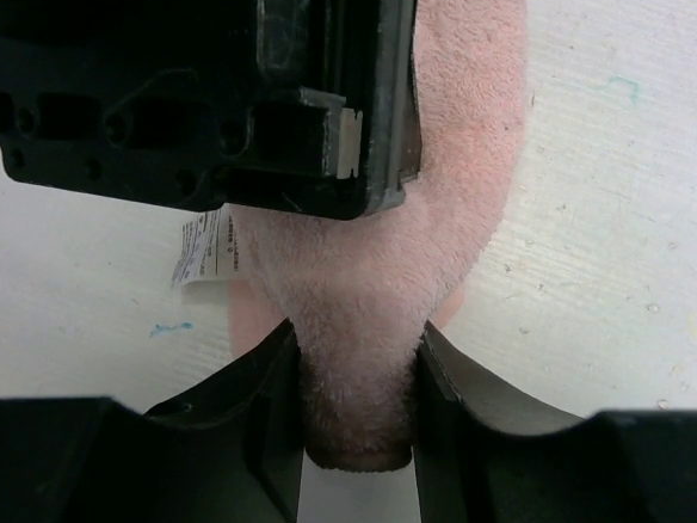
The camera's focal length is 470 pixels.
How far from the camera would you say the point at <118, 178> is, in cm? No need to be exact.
About 8 cm.
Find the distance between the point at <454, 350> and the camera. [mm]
About 106 mm.
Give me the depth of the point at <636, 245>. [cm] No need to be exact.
About 17 cm.
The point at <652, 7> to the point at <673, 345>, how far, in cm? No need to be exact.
About 13 cm.
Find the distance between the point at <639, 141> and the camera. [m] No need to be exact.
About 0.18 m.
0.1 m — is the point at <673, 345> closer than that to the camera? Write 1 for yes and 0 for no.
0
